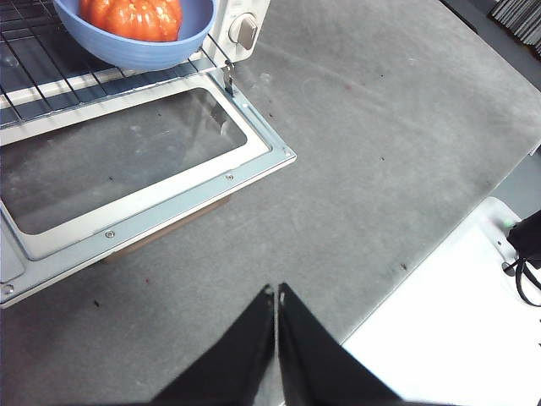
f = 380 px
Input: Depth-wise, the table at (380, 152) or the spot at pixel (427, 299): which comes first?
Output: the spot at pixel (427, 299)
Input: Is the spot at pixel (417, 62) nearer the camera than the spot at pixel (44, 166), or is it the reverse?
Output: the spot at pixel (44, 166)
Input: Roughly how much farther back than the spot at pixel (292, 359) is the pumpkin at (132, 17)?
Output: ~25.8 cm
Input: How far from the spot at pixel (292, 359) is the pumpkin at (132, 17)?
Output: ~35.0 cm
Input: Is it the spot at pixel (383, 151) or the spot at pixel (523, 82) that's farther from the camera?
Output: the spot at pixel (523, 82)
